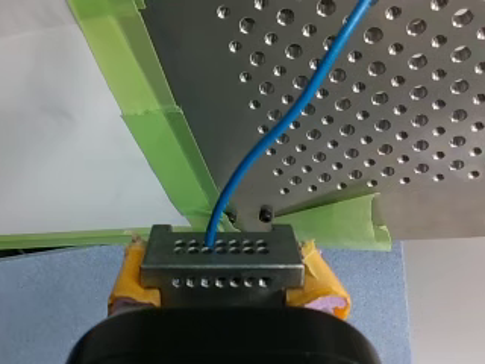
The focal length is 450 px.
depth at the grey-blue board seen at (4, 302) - 0.508 m
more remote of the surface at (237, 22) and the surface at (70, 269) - The surface at (70, 269)
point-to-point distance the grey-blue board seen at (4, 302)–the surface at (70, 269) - 0.108 m
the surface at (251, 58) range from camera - 0.260 m
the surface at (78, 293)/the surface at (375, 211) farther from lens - The surface at (78, 293)
